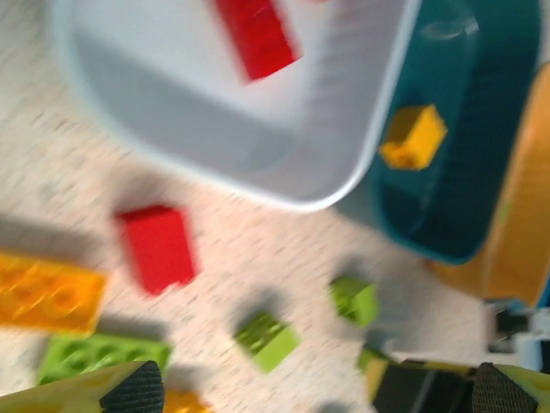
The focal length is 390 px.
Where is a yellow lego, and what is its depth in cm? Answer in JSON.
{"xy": [416, 134], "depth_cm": 30.1}
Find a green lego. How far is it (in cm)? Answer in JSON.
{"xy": [266, 338], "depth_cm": 25.6}
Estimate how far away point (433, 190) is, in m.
0.372
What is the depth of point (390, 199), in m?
0.343
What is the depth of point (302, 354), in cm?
31.4
